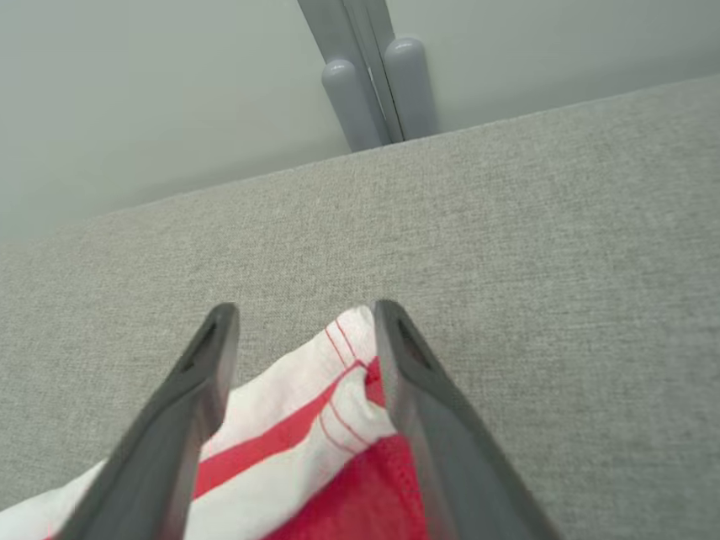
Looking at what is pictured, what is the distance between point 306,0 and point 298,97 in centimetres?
11.0

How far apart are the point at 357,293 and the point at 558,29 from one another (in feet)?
1.214

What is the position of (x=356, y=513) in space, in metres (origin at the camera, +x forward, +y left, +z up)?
(0.133, 0.001, -0.078)

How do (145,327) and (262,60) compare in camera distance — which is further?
(262,60)

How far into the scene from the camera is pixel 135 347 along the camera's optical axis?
0.189 meters

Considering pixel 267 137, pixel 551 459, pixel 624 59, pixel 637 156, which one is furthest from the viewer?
pixel 267 137

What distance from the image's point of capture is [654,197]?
6.74 inches

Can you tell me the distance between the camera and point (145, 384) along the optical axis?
0.577 feet

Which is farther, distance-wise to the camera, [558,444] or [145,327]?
[145,327]

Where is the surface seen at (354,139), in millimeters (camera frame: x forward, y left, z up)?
(516, 7, 159)

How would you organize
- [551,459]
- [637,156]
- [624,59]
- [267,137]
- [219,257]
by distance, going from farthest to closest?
[267,137]
[624,59]
[219,257]
[637,156]
[551,459]

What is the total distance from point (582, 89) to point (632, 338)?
1.315 ft

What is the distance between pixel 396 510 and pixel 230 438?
0.211ft

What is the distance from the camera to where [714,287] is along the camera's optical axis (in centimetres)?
14.8

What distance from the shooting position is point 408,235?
0.189 metres

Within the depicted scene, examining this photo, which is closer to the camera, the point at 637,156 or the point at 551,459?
the point at 551,459

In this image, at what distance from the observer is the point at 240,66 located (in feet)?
1.458

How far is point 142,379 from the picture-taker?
17.8 centimetres

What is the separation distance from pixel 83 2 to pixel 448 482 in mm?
524

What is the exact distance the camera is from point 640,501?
0.397ft

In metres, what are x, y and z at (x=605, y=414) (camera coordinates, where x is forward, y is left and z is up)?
(0.134, -0.072, -0.043)

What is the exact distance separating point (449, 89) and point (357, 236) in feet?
1.120

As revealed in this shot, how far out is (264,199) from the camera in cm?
22.6
